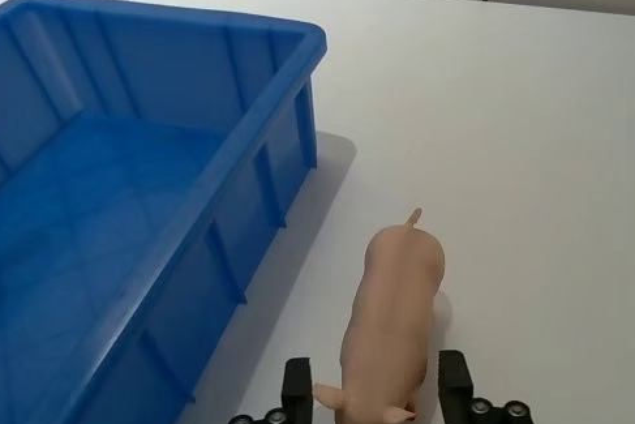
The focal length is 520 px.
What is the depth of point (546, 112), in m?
0.314
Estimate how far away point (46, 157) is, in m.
0.290
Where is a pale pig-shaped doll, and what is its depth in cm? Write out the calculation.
Position in the image: (387, 309)
Endpoints: (345, 336), (427, 354)
Size in the image = √((427 - 345)² + (354 - 336)²) = 84 px
Real size ≈ 2.7 cm
Distance = focal length × real size / size in the image = 520 × 2.7 / 84 = 16.7 cm
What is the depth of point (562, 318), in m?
0.217
